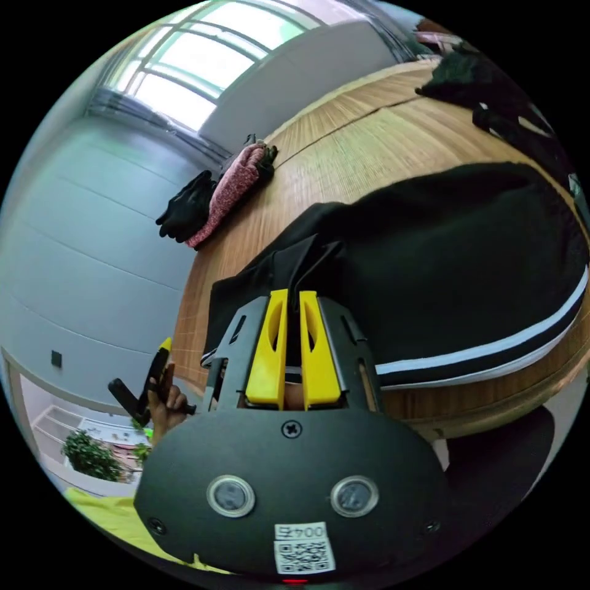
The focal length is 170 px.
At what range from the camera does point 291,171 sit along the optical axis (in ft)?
1.799

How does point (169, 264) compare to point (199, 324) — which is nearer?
point (199, 324)

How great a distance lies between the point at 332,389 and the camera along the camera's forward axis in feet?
0.206

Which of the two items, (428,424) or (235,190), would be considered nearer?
(428,424)

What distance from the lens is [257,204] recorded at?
2.072ft

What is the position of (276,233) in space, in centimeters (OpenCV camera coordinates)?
(-5.5, -19.1, 46.7)

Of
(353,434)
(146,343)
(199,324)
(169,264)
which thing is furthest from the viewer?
(169,264)

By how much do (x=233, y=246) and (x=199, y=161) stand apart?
2.327 m

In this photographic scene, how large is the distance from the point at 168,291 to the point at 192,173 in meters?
1.686

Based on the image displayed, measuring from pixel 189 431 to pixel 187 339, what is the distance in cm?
80.9

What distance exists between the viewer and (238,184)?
62.6cm

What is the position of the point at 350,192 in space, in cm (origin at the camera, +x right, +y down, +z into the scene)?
(12.2, -24.6, 33.6)

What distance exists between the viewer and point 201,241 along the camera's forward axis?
0.902 meters

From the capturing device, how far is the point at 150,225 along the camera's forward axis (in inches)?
49.62

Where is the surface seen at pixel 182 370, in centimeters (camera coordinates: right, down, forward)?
(-50.9, 31.6, 63.6)

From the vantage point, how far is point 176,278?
145.0cm

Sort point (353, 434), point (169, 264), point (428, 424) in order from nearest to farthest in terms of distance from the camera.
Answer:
1. point (353, 434)
2. point (428, 424)
3. point (169, 264)

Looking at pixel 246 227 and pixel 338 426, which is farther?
pixel 246 227

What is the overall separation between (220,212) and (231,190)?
0.138 m

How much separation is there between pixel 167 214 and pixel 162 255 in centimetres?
89.9

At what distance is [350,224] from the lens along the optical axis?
0.846 feet

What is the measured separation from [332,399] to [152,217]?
212.4cm

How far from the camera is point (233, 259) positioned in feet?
2.010
